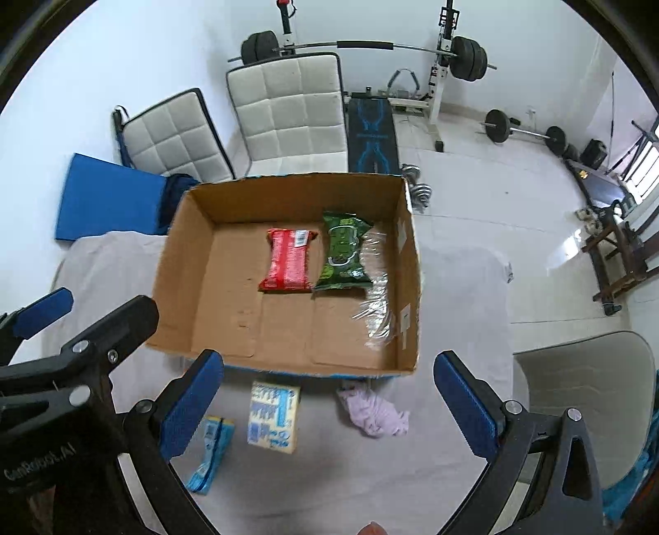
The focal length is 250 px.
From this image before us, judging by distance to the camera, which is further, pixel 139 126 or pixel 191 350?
pixel 139 126

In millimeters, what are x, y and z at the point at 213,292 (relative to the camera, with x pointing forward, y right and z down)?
(389, -191, 23)

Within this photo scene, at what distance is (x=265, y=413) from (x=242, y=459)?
0.106m

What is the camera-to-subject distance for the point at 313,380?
0.333 m

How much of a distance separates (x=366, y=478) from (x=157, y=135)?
1.152 meters

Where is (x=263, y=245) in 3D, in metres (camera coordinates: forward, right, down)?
(0.412, -0.109, -0.055)

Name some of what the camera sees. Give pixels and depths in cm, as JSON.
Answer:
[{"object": "pink cloth", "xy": [375, 414], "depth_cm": 27.5}, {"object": "green packet", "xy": [344, 251], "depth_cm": 35.2}, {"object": "open cardboard box", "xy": [181, 264], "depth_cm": 34.3}, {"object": "yellow-blue tissue pack", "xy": [274, 416], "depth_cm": 28.4}, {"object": "red packet", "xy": [288, 266], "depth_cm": 37.8}, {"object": "blue wrapper", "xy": [210, 457], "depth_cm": 27.8}]

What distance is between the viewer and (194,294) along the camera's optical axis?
0.374 meters

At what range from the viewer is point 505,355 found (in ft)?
1.052

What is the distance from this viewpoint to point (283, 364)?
0.342 metres

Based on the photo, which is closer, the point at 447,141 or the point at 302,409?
the point at 302,409

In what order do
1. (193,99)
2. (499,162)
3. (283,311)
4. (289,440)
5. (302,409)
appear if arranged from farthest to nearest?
(499,162)
(193,99)
(283,311)
(302,409)
(289,440)

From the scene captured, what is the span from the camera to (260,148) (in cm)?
87.5

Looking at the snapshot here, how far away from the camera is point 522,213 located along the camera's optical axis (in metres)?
1.206

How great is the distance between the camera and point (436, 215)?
122.4 cm

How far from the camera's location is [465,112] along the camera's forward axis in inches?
61.48

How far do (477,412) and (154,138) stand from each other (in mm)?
1108
